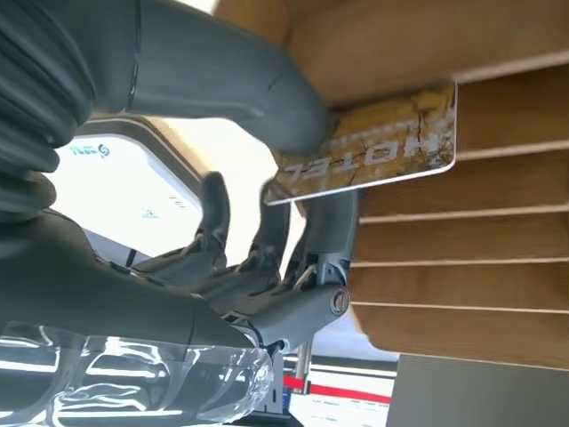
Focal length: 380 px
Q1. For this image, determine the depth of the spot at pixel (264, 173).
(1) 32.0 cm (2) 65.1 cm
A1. 1

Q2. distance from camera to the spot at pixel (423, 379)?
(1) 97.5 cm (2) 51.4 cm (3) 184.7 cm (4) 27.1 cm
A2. 4

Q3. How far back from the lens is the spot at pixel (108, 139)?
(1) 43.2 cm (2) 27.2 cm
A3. 2

